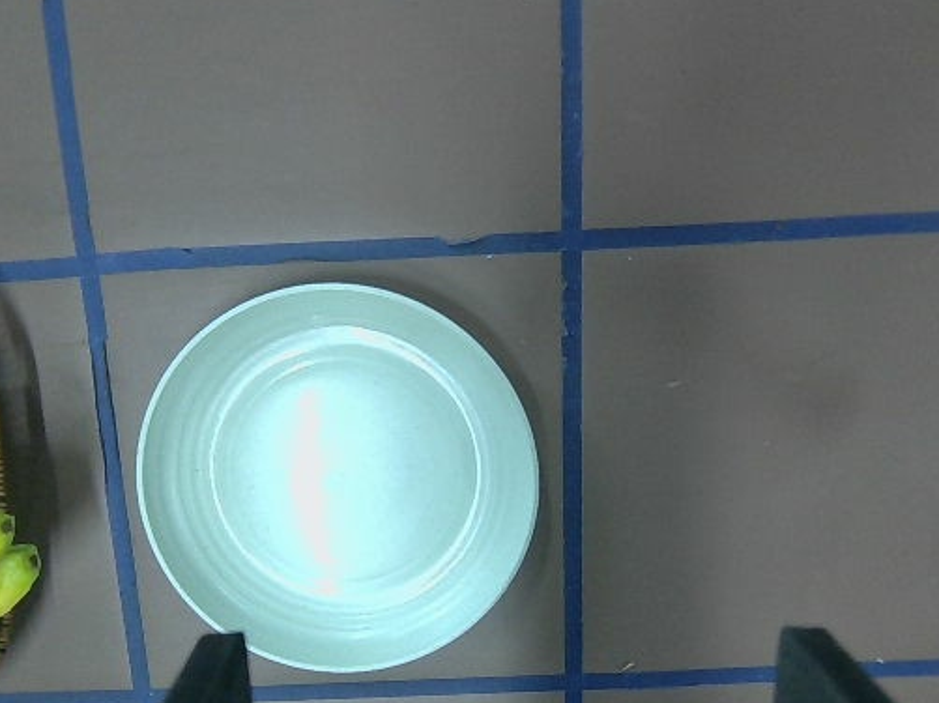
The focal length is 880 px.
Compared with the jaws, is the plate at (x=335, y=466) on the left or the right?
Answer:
left
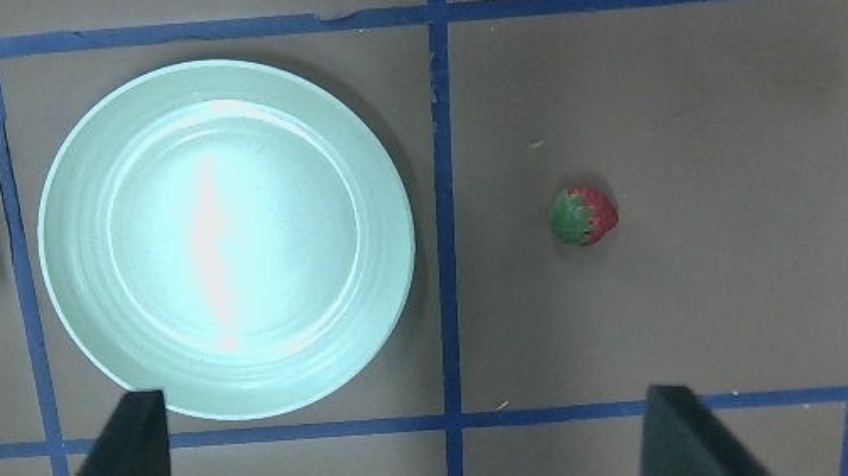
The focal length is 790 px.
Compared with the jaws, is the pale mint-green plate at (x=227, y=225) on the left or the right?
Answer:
left
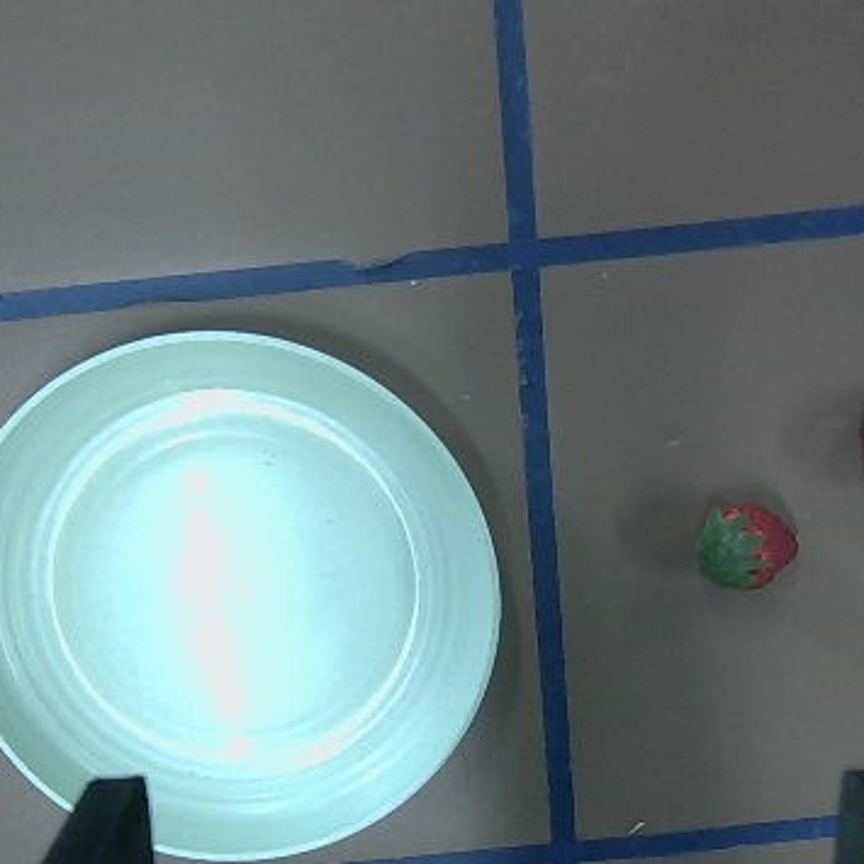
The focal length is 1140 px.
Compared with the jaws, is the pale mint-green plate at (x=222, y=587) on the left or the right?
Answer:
left
